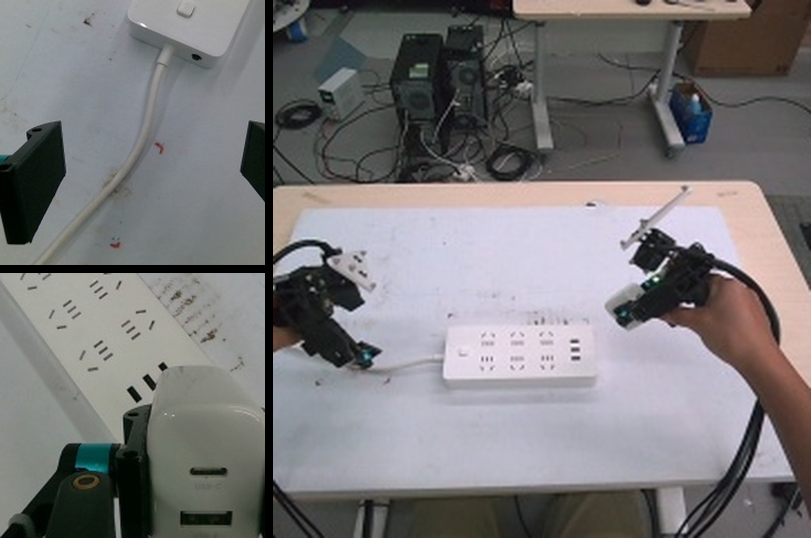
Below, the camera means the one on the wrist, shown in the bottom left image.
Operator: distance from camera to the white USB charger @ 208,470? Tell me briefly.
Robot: In this image, the depth of the white USB charger @ 208,470 is roughly 3.0 inches.
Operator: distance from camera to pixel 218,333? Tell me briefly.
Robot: In this image, the depth of pixel 218,333 is roughly 9.8 inches.
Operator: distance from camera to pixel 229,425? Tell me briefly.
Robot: In this image, the depth of pixel 229,425 is roughly 2.9 inches.
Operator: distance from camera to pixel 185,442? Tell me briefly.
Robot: In this image, the depth of pixel 185,442 is roughly 3.0 inches.
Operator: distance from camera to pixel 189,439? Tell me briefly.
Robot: In this image, the depth of pixel 189,439 is roughly 2.9 inches.
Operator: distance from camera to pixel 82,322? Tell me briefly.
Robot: In this image, the depth of pixel 82,322 is roughly 9.4 inches.
